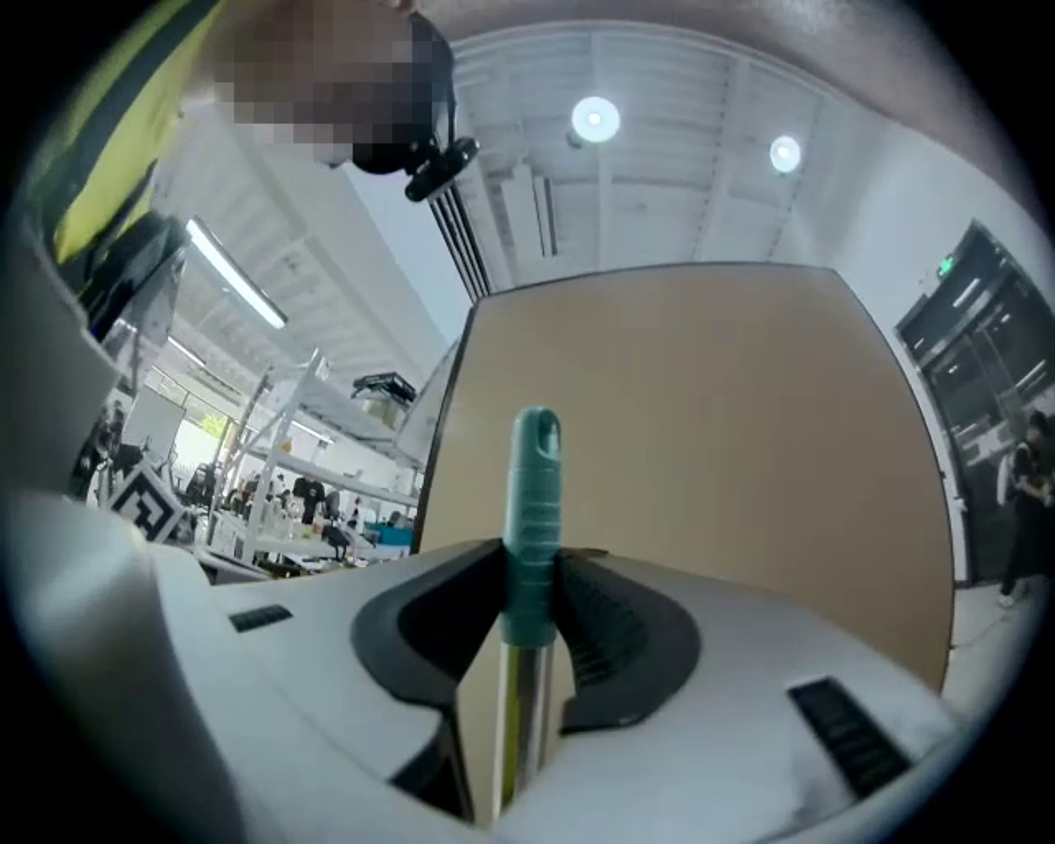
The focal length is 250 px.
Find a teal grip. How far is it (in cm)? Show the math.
Pixel: (533, 497)
Edge pixels: (505, 527), (559, 527)
Apparent size = 559 − 505 = 54 px
Actual size ≈ 2.2 cm
Depth = focal length × actual size / apparent size = 250 × 2.2 / 54 = 10.2 cm
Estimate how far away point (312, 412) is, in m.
1.66
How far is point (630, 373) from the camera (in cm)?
35.1
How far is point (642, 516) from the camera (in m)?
0.26
